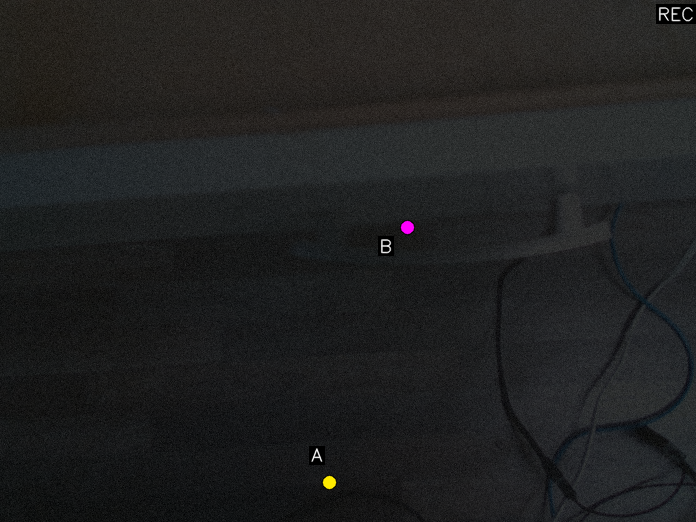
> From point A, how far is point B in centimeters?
Best guess: 41.3 cm.
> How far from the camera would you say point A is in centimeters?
It's 102.0 cm away.
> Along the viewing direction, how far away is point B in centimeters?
Its depth is about 103.6 cm.
